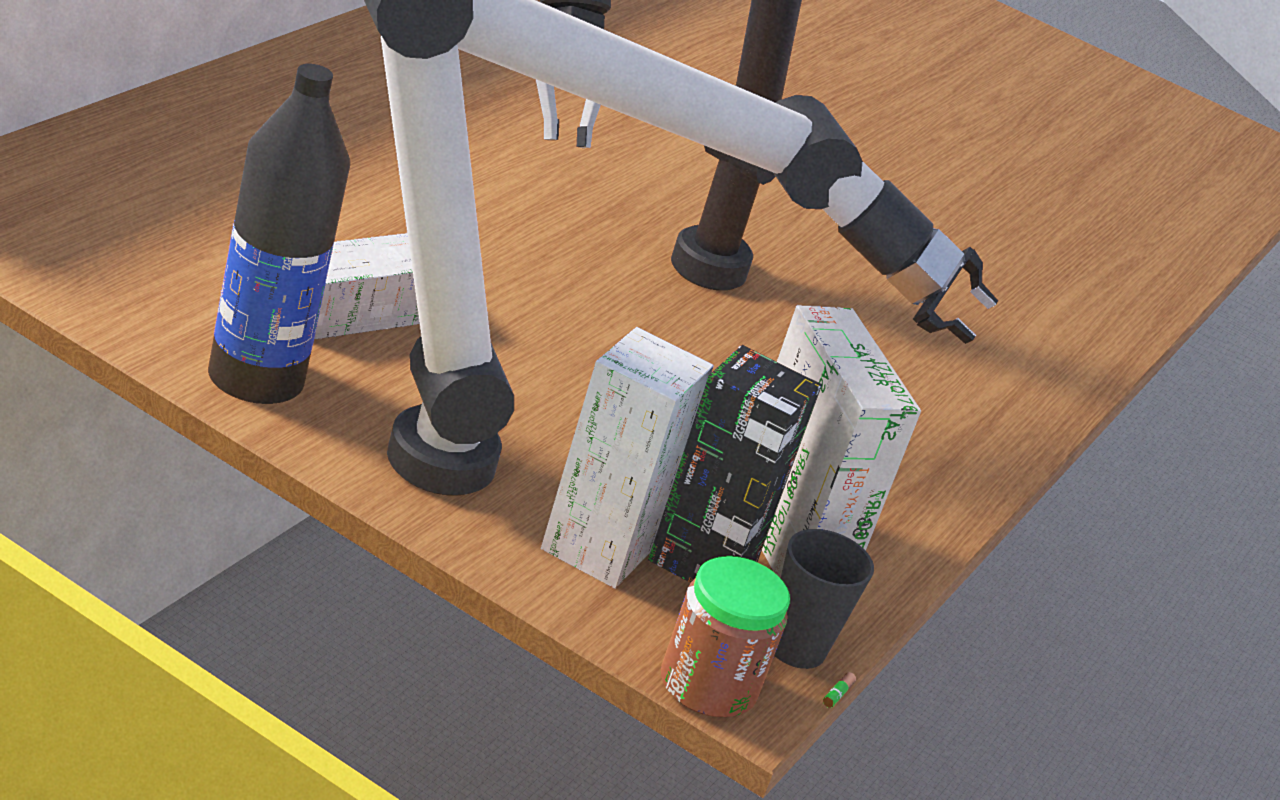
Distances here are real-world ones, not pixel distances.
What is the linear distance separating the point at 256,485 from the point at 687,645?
1.459 metres

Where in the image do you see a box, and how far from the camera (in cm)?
(625, 455), 180.5 cm

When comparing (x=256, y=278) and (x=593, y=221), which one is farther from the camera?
(x=593, y=221)

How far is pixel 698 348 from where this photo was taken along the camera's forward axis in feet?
7.316

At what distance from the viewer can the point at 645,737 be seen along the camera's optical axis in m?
3.052

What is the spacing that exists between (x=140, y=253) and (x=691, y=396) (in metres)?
0.623

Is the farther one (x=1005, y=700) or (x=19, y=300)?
(x=1005, y=700)

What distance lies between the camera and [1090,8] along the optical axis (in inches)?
234.59

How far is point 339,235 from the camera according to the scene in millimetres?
2232

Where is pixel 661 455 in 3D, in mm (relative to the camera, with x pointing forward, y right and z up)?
(1801, 18, -46)

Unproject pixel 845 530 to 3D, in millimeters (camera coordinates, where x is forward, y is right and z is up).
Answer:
(1884, 177, -112)

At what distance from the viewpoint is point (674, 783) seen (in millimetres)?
2990

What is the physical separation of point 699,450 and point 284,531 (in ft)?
4.929

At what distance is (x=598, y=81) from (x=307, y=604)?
149.5 cm

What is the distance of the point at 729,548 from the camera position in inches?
73.51

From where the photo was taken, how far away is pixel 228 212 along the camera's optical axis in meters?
2.213

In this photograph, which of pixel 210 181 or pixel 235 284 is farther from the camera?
pixel 210 181

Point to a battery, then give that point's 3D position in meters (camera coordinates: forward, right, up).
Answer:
(839, 689), at (1.817, 0.166, -0.240)

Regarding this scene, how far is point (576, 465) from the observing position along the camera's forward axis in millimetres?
1832
